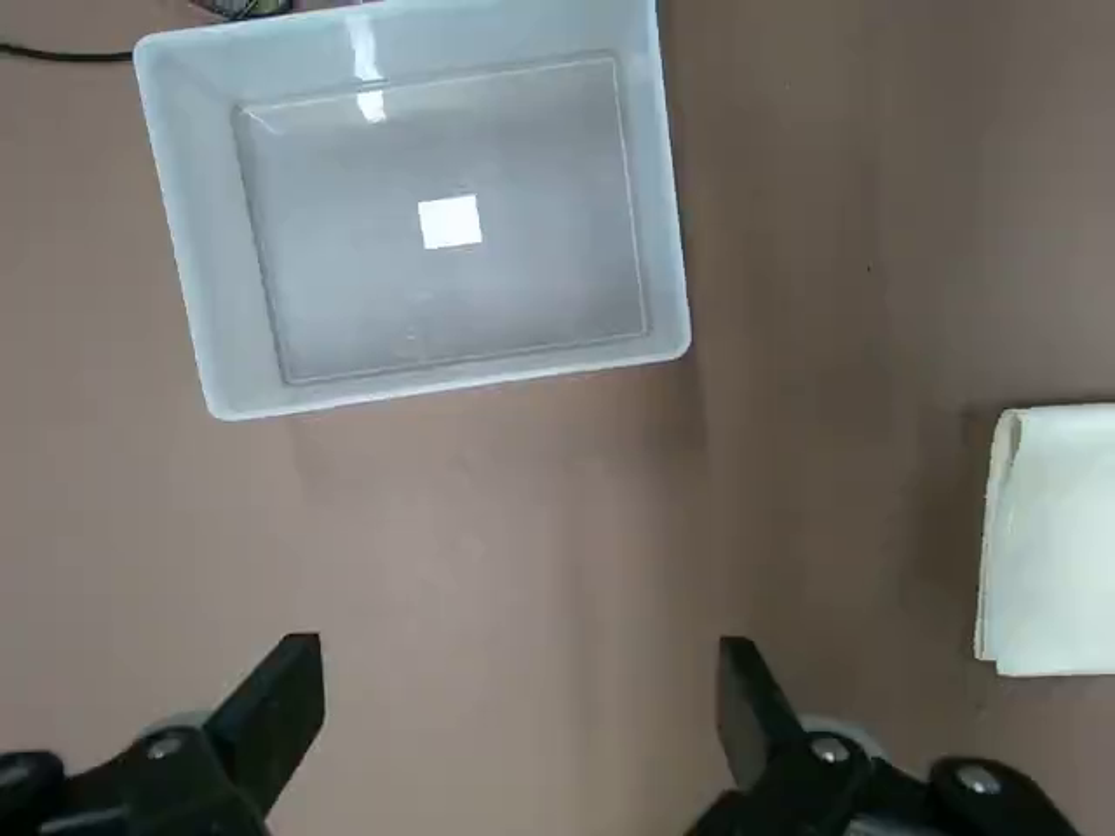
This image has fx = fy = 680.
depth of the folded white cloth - 55.0 cm
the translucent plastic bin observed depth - 52.4 cm
